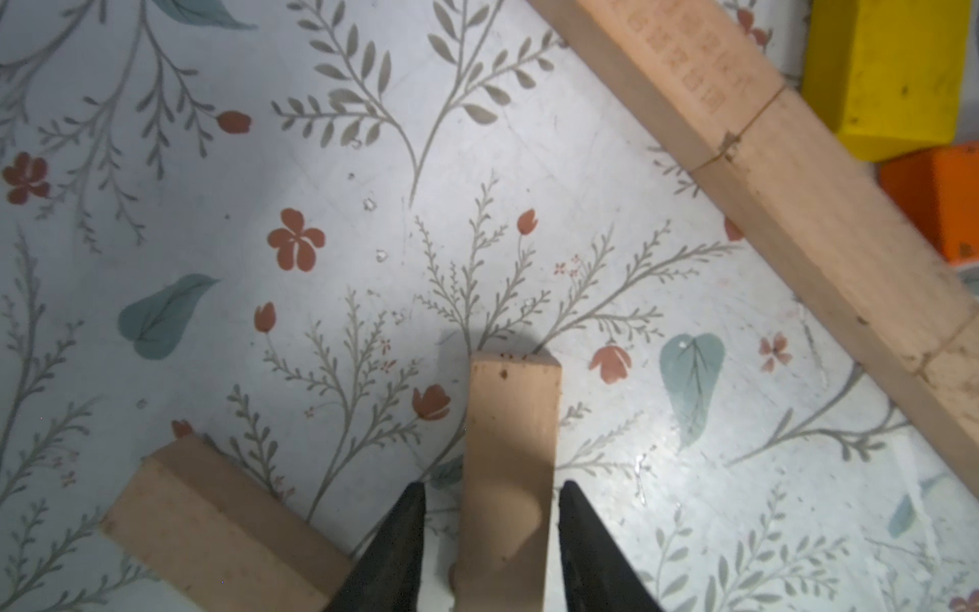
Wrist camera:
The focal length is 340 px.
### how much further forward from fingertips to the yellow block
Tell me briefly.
Estimated 38 millimetres.

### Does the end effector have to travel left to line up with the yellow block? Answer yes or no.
No

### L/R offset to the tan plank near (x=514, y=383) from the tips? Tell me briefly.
Close to 6 millimetres to the right.

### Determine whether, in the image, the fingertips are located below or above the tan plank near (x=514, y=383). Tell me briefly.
In the image, the fingertips are below the tan plank near (x=514, y=383).

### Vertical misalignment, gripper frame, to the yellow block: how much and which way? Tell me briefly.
Approximately 101 millimetres up.

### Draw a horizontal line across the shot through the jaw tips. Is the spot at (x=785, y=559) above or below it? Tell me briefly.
In the shot, the spot at (x=785, y=559) is below the jaw tips.

